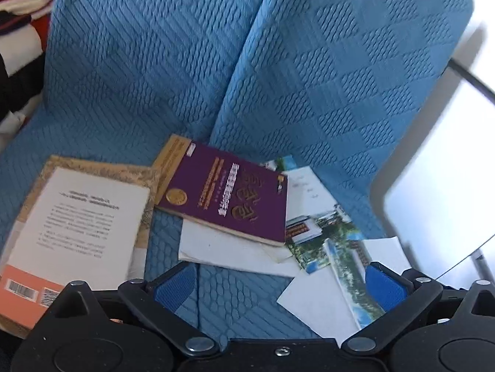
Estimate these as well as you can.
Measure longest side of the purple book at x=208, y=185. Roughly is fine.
21 cm.
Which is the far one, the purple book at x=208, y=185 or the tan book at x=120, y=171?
The purple book.
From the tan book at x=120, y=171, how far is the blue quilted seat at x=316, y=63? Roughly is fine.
34 cm.
